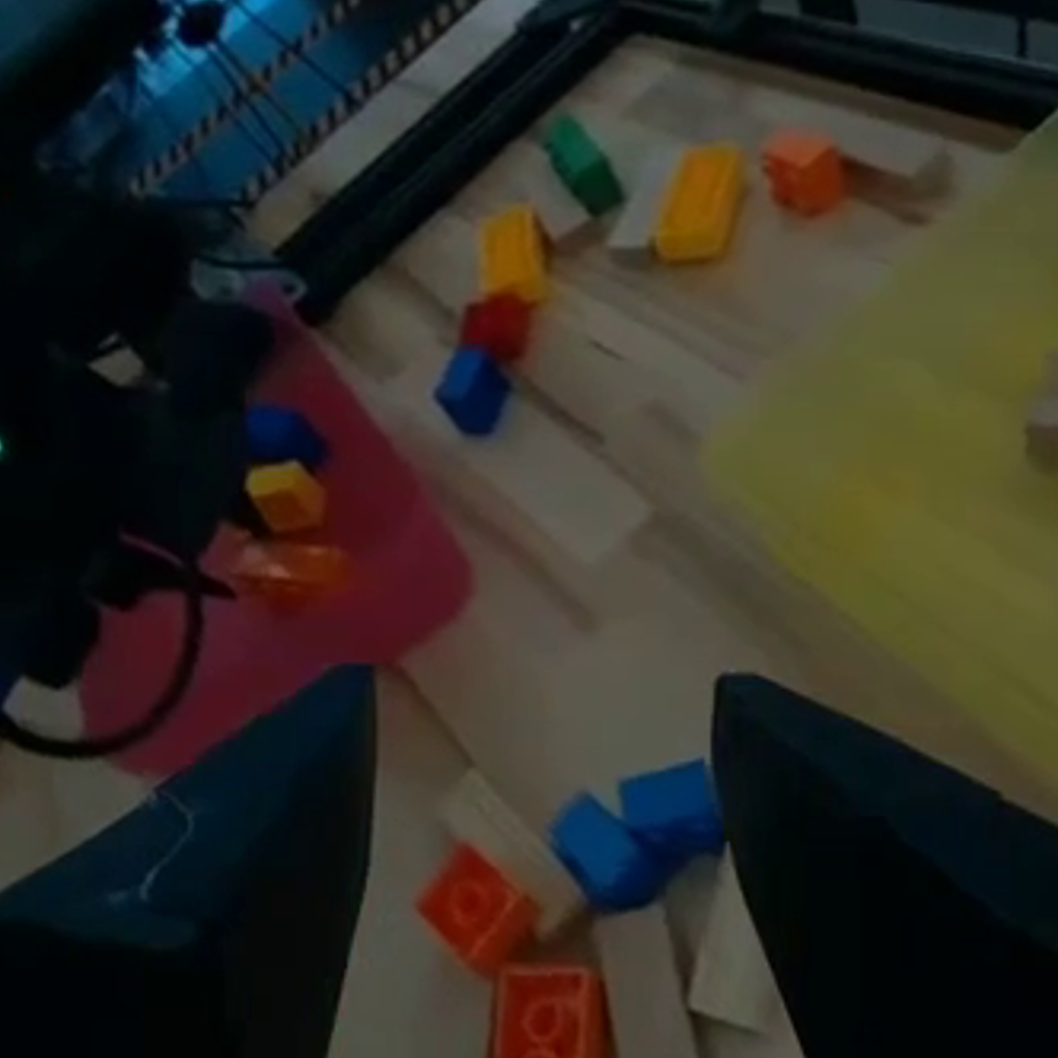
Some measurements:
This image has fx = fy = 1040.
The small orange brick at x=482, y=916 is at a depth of 36 cm.
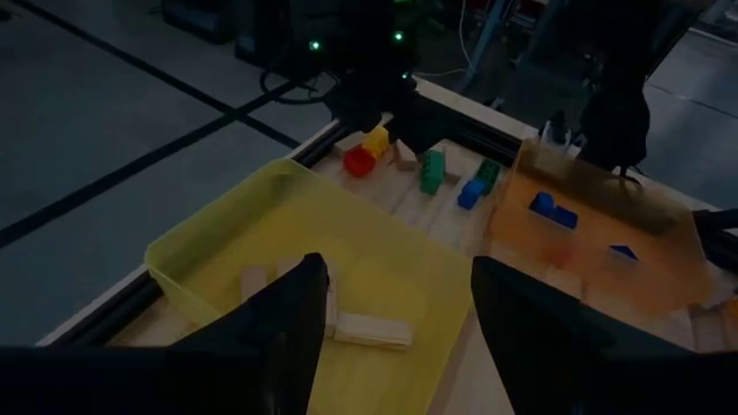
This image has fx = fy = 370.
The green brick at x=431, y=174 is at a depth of 52 cm.
